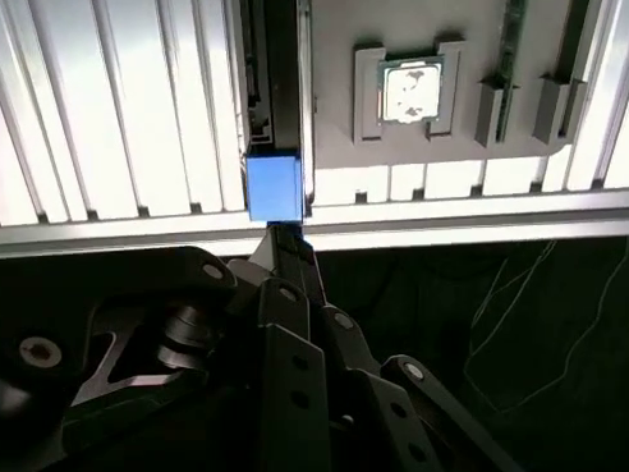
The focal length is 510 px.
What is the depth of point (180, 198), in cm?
36.9
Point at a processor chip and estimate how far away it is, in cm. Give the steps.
Location: (409, 91)
Endpoints: (411, 62), (411, 122)
Span in pixels = 122 − 62 = 60 px
True span ≈ 3.4 cm
Depth = focal length × true span / span in pixels = 510 × 3.4 / 60 = 28.9 cm
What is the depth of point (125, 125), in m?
0.344
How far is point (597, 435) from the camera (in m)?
1.625
